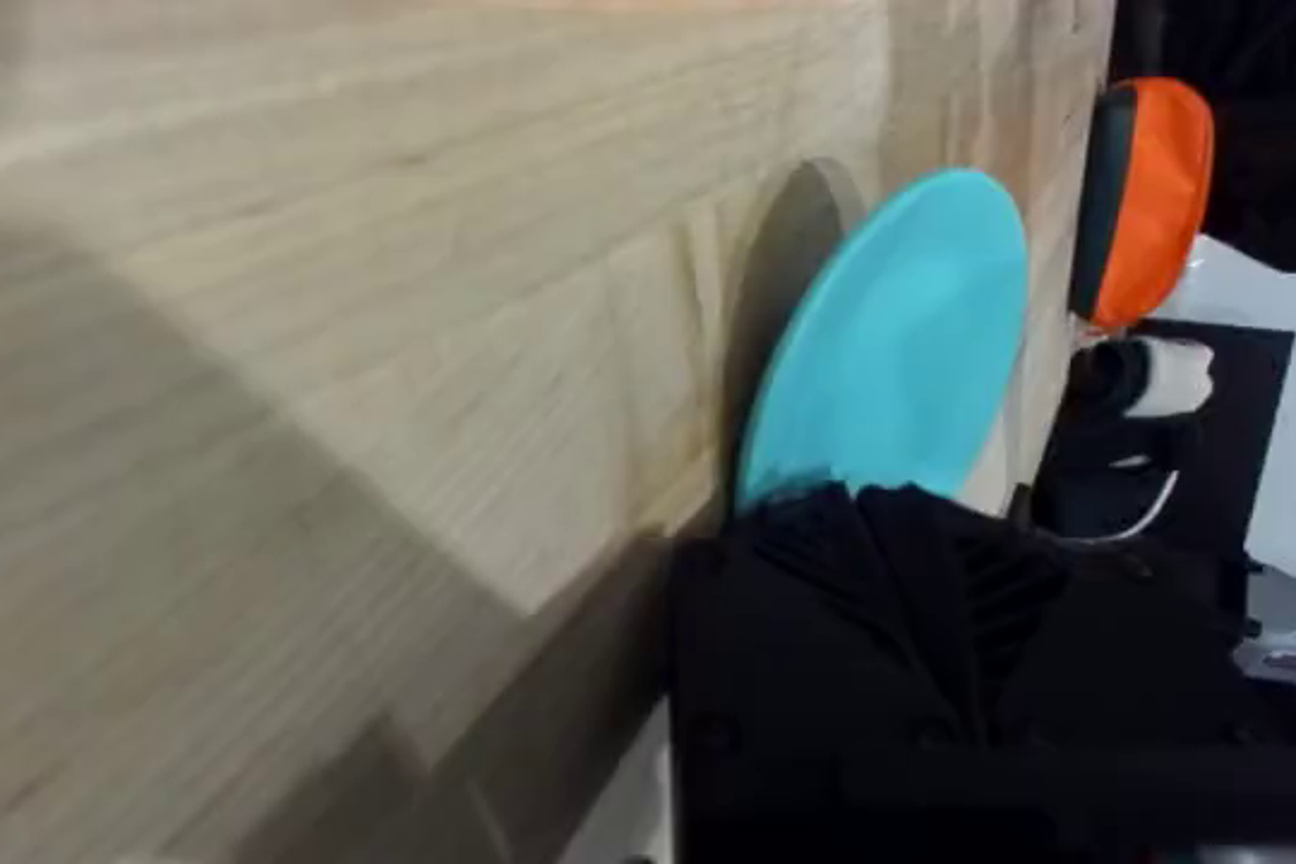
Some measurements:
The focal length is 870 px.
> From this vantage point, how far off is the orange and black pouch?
From where the picture was taken, the orange and black pouch is about 81.5 cm away.
